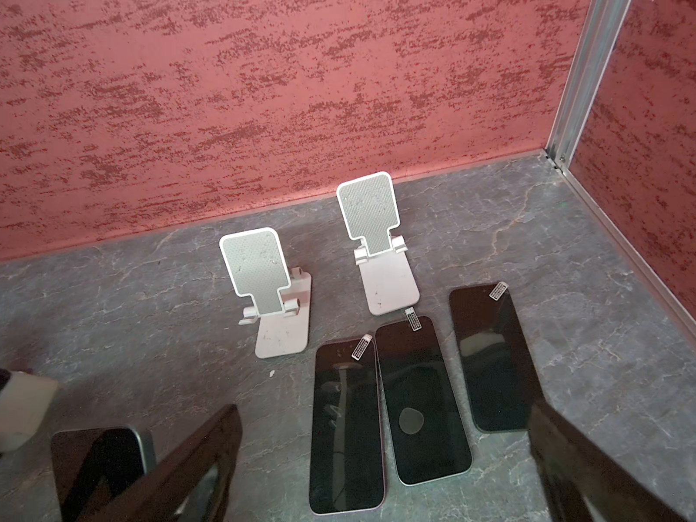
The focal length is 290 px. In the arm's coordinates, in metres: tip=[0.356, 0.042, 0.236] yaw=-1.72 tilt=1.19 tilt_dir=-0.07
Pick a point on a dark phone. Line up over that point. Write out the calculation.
Dark phone: at (433, 453)
Going straight down, the gripper lands at: (426, 491)
Error right in the picture ≈ 0.008 m
Error up in the picture ≈ 0.026 m
Picture right, in the arm's axes = (cos(yaw), sin(yaw)) = (cos(-1.72), sin(-1.72)) = (-0.149, -0.989)
Picture up, in the arm's axes = (-sin(yaw), cos(yaw)) = (0.989, -0.149)
Move = error right × picture right + error up × picture up = 0.008 × (-0.149, -0.989) + 0.026 × (0.989, -0.149) = (0.025, -0.012) m
Goal = tip + move = (0.356, 0.042) + (0.025, -0.012) = (0.381, 0.030) m
Length of the move = √(0.025² + (-0.012)²) = 0.028 m
Lined up already (within 0.02 m)? 0.028 ≥ 0.02, so no
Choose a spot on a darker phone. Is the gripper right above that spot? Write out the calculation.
Darker phone: at (499, 370)
Going straight down, the gripper lands at: (426, 491)
Error right in the picture ≈ 0.085 m
Error up in the picture ≈ 0.095 m
Picture right, in the arm's axes = (cos(yaw), sin(yaw)) = (cos(-1.72), sin(-1.72)) = (-0.149, -0.989)
Picture up, in the arm's axes = (-sin(yaw), cos(yaw)) = (0.989, -0.149)
Move = error right × picture right + error up × picture up = 0.085 × (-0.149, -0.989) + 0.095 × (0.989, -0.149) = (0.081, -0.098) m
Goal = tip + move = (0.356, 0.042) + (0.081, -0.098) = (0.437, -0.056) m
Length of the move = √(0.081² + (-0.098)²) = 0.127 m
Lined up (within 0.02 m)? 0.127 ≥ 0.02, so no
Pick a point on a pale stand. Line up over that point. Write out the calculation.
Pale stand: at (279, 287)
Going straight down, the gripper lands at: (426, 491)
Error right in the picture ≈ -0.149 m
Error up in the picture ≈ 0.171 m
Picture right, in the arm's axes = (cos(yaw), sin(yaw)) = (cos(-1.72), sin(-1.72)) = (-0.149, -0.989)
Picture up, in the arm's axes = (-sin(yaw), cos(yaw)) = (0.989, -0.149)
Move = error right × picture right + error up × picture up = -0.149 × (-0.149, -0.989) + 0.171 × (0.989, -0.149) = (0.191, 0.122) m
Goal = tip + move = (0.356, 0.042) + (0.191, 0.122) = (0.547, 0.164) m
Length of the move = √(0.191² + 0.122²) = 0.227 m
Lined up already (within 0.02 m)? 0.227 ≥ 0.02, so no
